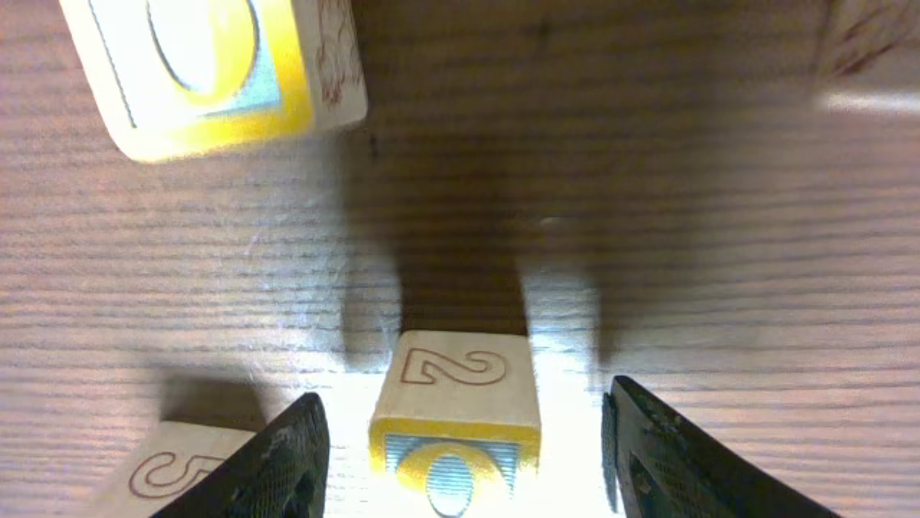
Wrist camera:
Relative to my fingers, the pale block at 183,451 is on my left.
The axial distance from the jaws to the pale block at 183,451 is 0.9 cm.
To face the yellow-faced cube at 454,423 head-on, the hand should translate 0.0 cm to the right and 1.3 cm up.
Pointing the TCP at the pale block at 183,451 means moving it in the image down.
